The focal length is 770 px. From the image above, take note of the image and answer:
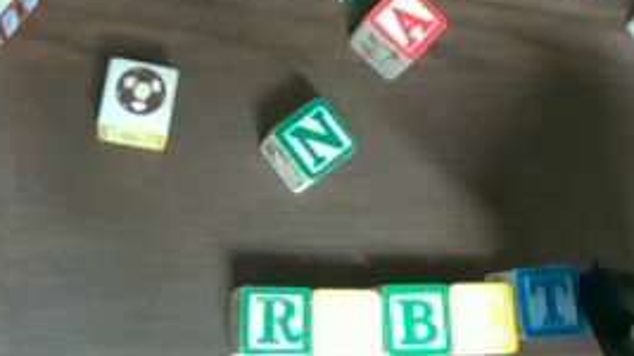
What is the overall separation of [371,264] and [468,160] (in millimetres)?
73

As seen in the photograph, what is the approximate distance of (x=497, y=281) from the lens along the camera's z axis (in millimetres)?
375

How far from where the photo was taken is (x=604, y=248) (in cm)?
39.8

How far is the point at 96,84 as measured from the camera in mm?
349

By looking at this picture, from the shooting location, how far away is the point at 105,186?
1.118 feet

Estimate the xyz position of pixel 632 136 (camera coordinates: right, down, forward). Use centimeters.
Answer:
(16.2, -2.2, 41.5)

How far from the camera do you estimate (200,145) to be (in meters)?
0.355

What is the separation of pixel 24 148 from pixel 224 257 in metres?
0.102

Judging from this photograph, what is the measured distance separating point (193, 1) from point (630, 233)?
24.6 centimetres

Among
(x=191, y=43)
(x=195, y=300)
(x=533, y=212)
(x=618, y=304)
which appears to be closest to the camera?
(x=618, y=304)

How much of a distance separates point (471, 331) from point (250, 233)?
105mm

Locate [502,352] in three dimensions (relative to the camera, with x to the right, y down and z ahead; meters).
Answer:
(0.078, 0.074, 0.341)

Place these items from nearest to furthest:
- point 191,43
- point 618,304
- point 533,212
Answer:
point 618,304 < point 191,43 < point 533,212

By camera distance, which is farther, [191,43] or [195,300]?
[191,43]

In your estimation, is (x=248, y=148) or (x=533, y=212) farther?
(x=533, y=212)

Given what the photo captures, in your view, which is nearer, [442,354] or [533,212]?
[442,354]

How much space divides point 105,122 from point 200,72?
63mm

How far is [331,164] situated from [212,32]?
0.298 feet

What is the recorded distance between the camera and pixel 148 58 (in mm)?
357

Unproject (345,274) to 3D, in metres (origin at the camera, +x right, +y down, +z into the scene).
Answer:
(0.012, 0.044, 0.361)

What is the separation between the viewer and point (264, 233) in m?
0.355

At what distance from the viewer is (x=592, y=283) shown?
13.57 inches

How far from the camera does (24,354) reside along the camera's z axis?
1.044ft
